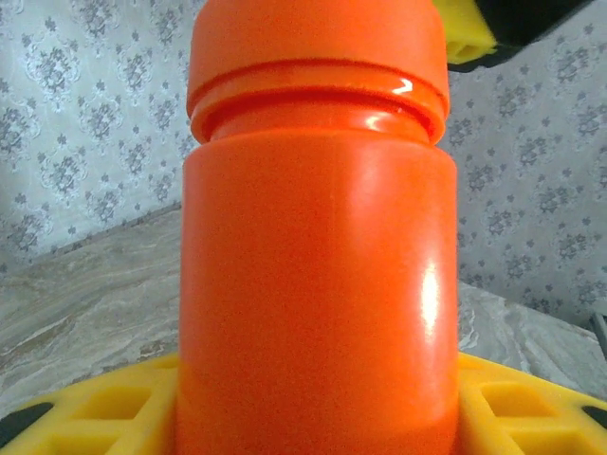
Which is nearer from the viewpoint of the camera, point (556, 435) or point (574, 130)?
point (556, 435)

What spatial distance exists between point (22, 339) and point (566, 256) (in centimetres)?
76.4

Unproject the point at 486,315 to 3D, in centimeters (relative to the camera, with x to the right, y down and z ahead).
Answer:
(26.8, 13.1, 55.8)

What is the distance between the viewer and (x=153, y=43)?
0.543 metres

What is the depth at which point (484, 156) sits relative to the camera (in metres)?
0.625

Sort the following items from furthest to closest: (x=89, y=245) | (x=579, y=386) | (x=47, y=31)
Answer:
(x=89, y=245), (x=579, y=386), (x=47, y=31)

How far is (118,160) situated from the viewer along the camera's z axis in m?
0.555

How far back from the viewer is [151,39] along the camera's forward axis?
537 mm

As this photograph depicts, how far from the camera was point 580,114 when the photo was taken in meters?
0.546

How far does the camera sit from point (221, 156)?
55 millimetres

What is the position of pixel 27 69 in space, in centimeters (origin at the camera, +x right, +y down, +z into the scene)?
(-31.1, -17.6, 40.9)

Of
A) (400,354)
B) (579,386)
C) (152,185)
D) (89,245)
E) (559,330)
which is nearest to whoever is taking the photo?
(400,354)

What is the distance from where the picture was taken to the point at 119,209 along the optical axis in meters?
0.587

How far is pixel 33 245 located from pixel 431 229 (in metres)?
0.565

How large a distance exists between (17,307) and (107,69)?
1.035ft

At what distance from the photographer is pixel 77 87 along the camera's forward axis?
46.4 cm

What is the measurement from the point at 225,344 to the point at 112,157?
57.5 cm

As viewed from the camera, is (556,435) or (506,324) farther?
(506,324)

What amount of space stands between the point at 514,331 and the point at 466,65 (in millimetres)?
460

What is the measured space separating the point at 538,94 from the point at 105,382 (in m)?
0.669

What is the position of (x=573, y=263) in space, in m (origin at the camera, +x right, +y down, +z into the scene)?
(0.445, 0.060, 0.618)

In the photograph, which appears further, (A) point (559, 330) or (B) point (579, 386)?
(A) point (559, 330)

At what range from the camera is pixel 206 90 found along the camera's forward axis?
0.203 ft
